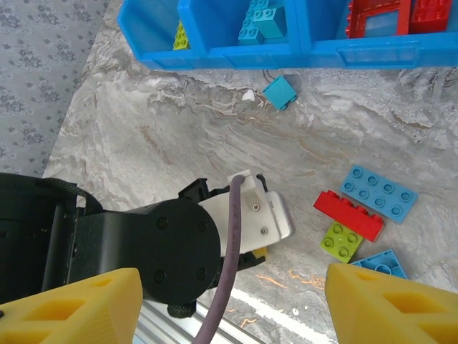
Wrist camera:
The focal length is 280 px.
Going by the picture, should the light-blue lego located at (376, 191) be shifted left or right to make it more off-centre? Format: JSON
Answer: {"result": "right"}
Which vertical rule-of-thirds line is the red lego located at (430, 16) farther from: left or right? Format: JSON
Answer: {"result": "left"}
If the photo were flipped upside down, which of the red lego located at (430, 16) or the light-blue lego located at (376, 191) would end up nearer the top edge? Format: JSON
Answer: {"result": "the light-blue lego"}
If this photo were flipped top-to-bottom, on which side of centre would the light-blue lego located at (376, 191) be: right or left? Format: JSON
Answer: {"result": "right"}
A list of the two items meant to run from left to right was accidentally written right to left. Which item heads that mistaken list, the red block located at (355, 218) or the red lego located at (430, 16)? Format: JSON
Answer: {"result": "the red lego"}
